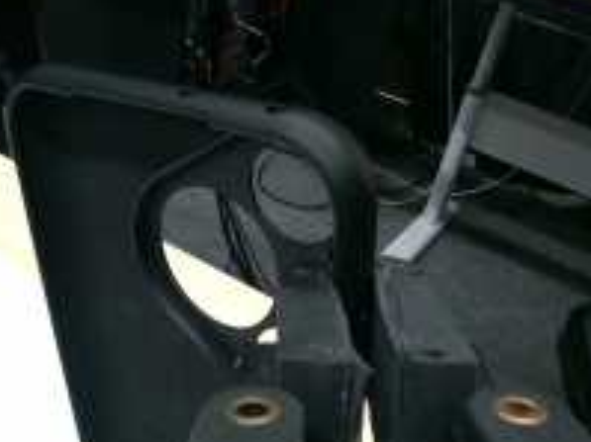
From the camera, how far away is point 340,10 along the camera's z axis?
185.4 cm

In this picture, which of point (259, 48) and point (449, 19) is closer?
point (449, 19)

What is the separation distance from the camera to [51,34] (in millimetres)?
1548

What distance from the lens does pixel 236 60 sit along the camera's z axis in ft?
6.322

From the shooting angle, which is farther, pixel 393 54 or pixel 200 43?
pixel 393 54

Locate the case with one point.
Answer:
[114,286]

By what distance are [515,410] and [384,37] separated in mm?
1816

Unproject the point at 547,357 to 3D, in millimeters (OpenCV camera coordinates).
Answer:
(557, 302, 1402)

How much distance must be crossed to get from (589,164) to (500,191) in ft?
1.598

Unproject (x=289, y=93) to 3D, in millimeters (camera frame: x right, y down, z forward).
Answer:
(-18, -393, 2044)

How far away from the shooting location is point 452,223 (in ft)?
5.910

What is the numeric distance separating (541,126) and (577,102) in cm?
15.2

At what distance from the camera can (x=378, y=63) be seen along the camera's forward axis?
1.841 m

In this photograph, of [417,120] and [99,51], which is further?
[417,120]

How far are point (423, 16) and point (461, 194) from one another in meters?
0.487

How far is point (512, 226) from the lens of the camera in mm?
1836

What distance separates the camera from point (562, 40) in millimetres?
1537

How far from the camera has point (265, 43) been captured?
196.6 cm
